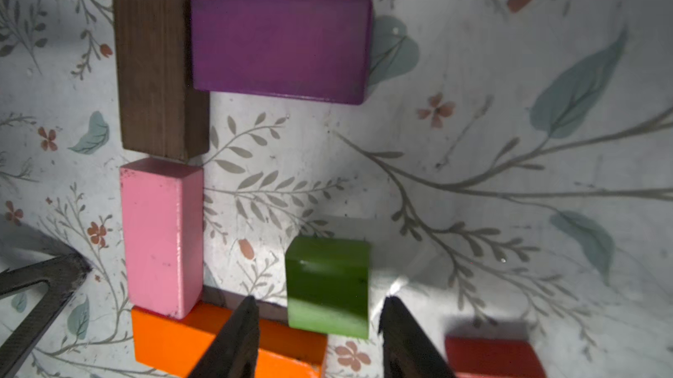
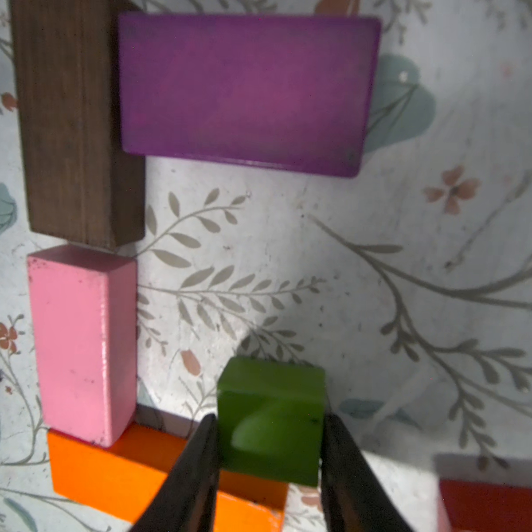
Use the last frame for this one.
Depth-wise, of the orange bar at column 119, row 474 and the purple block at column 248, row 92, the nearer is the purple block.
